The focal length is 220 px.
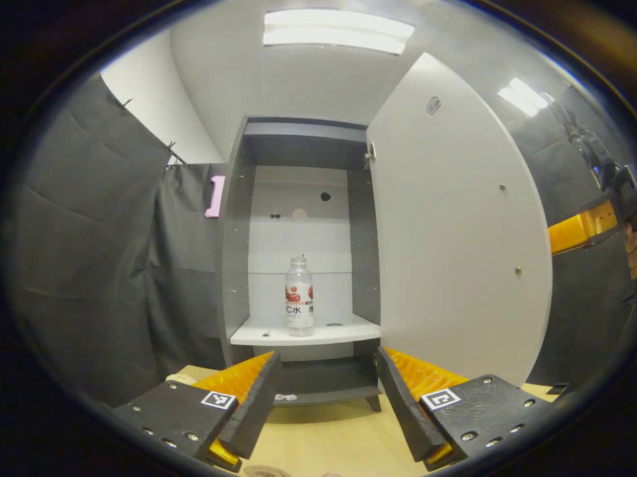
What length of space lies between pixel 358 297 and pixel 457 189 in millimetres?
519

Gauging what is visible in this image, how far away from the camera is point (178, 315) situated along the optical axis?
875mm

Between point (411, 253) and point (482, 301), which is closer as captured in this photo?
point (482, 301)

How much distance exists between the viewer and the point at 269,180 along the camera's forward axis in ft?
2.602

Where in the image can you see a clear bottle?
(300,295)

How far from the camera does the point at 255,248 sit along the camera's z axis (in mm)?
721

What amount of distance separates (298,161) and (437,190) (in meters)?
0.599

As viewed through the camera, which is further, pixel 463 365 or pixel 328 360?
pixel 328 360

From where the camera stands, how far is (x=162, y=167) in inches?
44.62

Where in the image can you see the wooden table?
(326,431)

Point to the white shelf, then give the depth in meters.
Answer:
(273, 333), 0.469 meters

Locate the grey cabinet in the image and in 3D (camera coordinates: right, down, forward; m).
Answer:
(237,264), at (-0.219, 0.079, 0.537)

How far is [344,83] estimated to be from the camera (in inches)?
71.40

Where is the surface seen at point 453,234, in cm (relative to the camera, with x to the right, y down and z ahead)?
(18.4, -0.6, 24.8)

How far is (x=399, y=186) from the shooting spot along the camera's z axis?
1.283ft

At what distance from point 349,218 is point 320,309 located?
403 mm

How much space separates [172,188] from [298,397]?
1453 millimetres

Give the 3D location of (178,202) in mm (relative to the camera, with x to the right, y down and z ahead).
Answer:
(-904, -266, 1132)

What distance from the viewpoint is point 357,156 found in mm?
686

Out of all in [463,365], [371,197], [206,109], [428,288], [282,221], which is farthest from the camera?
[206,109]

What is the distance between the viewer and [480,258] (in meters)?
0.197
